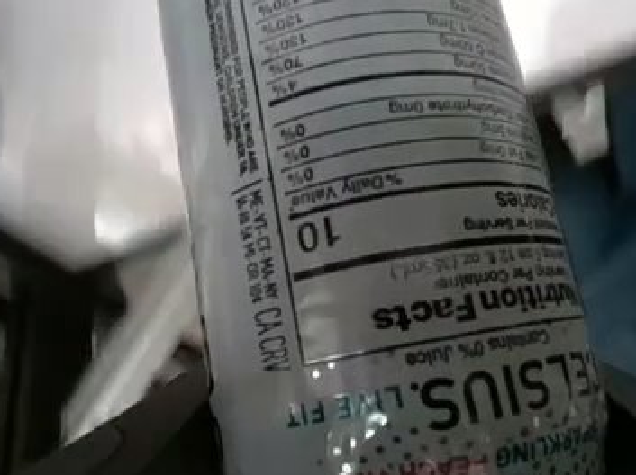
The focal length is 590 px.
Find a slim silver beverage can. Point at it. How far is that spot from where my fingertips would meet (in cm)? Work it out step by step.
Where the fingertips would meet: pixel (383, 372), depth ~ 11.0 cm
Slim silver beverage can: pixel (361, 247), depth ~ 7.1 cm
Ahead = object depth - fingertip depth = 7.1 - 11.0 = -3.9 cm
Right of the fingertips ~ -0.6 cm
Down from the fingertips ~ -2.2 cm
Total distance = sqrt(ahead**2 + right**2 + down**2) = sqrt((-3.9)**2 + (-0.6)**2 + (-2.2)**2) = 4.5 cm
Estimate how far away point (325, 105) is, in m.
0.07
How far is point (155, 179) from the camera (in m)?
0.26
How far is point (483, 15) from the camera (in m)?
0.09
